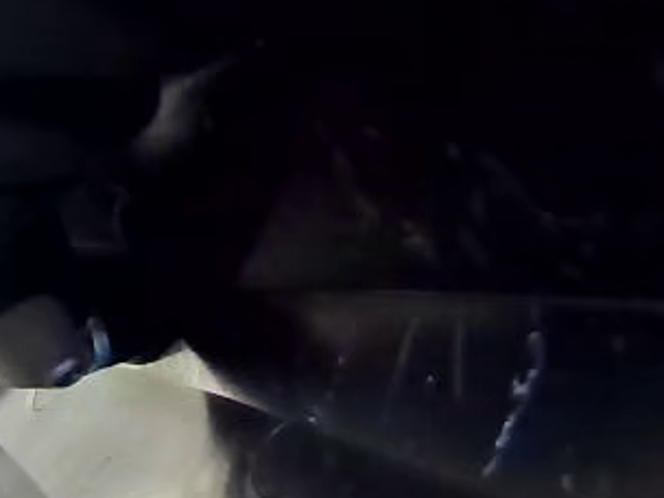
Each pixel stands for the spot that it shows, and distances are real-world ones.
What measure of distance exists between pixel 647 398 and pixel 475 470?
1.7 centimetres

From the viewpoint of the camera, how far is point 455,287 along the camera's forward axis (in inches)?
3.30

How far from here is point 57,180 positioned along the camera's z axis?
0.069 m

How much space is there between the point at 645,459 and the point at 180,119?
2.91 inches

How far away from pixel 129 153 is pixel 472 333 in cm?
5.8

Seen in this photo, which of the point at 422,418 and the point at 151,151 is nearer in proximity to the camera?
the point at 422,418

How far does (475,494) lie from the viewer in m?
0.063

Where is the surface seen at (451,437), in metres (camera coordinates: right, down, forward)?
(0.012, 0.020, 0.070)

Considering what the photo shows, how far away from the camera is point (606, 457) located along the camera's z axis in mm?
59

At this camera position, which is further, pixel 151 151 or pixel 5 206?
pixel 151 151

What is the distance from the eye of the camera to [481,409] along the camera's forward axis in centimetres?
7.1

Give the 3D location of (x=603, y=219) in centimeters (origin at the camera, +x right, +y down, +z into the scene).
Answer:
(2.8, -0.3, 7.3)

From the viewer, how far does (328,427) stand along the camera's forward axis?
0.268 feet

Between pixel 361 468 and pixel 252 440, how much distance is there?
21 mm

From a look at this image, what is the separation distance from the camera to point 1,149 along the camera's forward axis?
0.062m

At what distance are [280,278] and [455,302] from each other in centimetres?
2.8

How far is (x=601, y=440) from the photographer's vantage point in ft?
0.198

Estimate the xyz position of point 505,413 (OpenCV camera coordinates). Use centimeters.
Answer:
(1.8, 1.7, 6.9)

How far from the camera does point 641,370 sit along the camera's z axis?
2.53 inches
